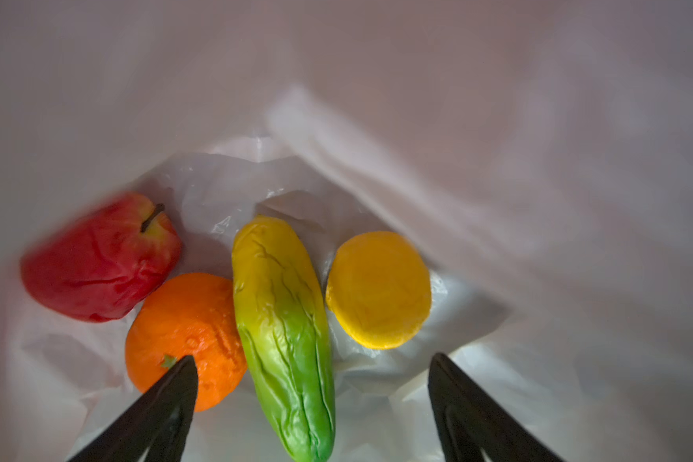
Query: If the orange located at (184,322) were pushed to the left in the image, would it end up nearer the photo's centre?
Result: No
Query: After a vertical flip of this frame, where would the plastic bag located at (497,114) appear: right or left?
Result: Right
